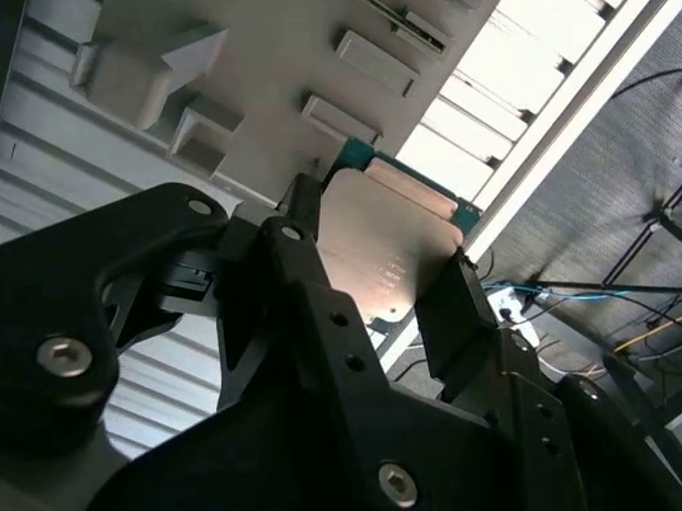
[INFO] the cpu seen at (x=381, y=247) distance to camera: 145 millimeters
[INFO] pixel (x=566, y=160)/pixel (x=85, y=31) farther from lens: Pixel (x=566, y=160)
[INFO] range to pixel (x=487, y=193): 388 millimeters
